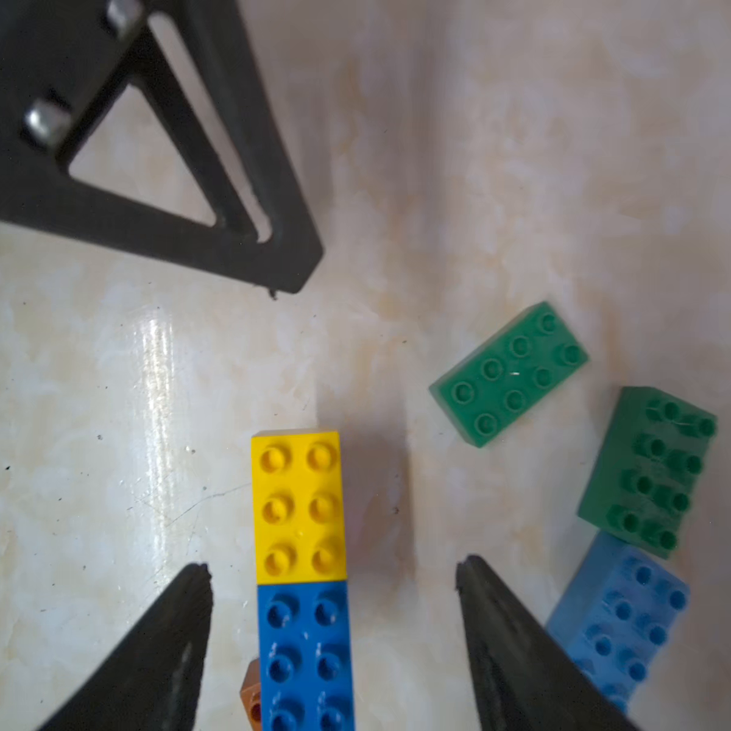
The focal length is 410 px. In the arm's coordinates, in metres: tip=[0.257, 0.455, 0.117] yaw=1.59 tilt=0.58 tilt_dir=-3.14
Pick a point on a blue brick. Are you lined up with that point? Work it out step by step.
Blue brick: at (306, 658)
Where the gripper would land: (337, 529)
Error right in the picture ≈ -0.010 m
Error up in the picture ≈ -0.041 m
Picture right, in the arm's axes = (cos(yaw), sin(yaw)) = (cos(1.59), sin(1.59)) = (-0.019, 1.000)
Picture up, in the arm's axes = (-sin(yaw), cos(yaw)) = (-1.000, -0.019)
Move = error right × picture right + error up × picture up = -0.010 × (-0.019, 1.000) + (-0.041) × (-1.000, -0.019) = (0.041, -0.009) m
Target = tip + move = (0.257, 0.455) + (0.041, -0.009) = (0.298, 0.446) m
Length of the move = √(0.041² + (-0.009)²) = 0.042 m
Lined up (within 0.02 m)? 0.042 ≥ 0.02, so no
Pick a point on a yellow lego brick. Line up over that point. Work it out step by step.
Yellow lego brick: at (297, 493)
Where the gripper would land: (337, 529)
Error right in the picture ≈ -0.014 m
Error up in the picture ≈ 0.011 m
Picture right, in the arm's axes = (cos(yaw), sin(yaw)) = (cos(1.59), sin(1.59)) = (-0.019, 1.000)
Picture up, in the arm's axes = (-sin(yaw), cos(yaw)) = (-1.000, -0.019)
Move = error right × picture right + error up × picture up = -0.014 × (-0.019, 1.000) + 0.011 × (-1.000, -0.019) = (-0.011, -0.014) m
Target = tip + move = (0.257, 0.455) + (-0.011, -0.014) = (0.246, 0.441) m
Length of the move = √((-0.011)² + (-0.014)²) = 0.018 m
Lined up before moving (within 0.02 m)? 0.018 < 0.02, so yes
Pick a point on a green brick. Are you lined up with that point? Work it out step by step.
Green brick: at (533, 354)
Where the gripper would land: (337, 529)
Error right in the picture ≈ 0.089 m
Error up in the picture ≈ 0.061 m
Picture right, in the arm's axes = (cos(yaw), sin(yaw)) = (cos(1.59), sin(1.59)) = (-0.019, 1.000)
Picture up, in the arm's axes = (-sin(yaw), cos(yaw)) = (-1.000, -0.019)
Move = error right × picture right + error up × picture up = 0.089 × (-0.019, 1.000) + 0.061 × (-1.000, -0.019) = (-0.063, 0.088) m
Target = tip + move = (0.257, 0.455) + (-0.063, 0.088) = (0.194, 0.543) m
Length of the move = √((-0.063)² + 0.088²) = 0.108 m
Lined up (within 0.02 m)? 0.108 ≥ 0.02, so no
